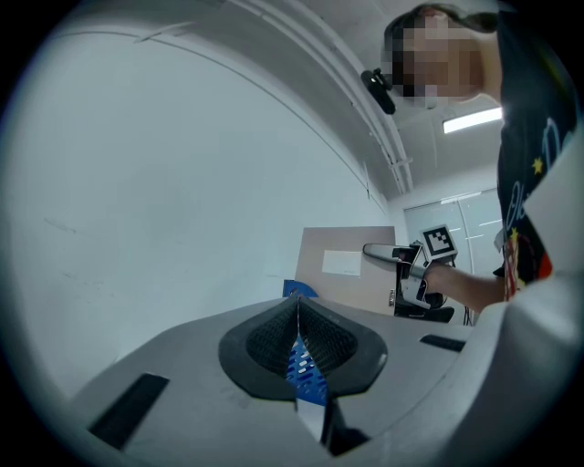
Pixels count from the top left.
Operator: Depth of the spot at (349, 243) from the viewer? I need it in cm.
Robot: 31.9 centimeters.
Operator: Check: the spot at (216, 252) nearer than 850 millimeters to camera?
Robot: Yes.
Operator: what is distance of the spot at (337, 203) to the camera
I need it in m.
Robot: 0.968 meters.
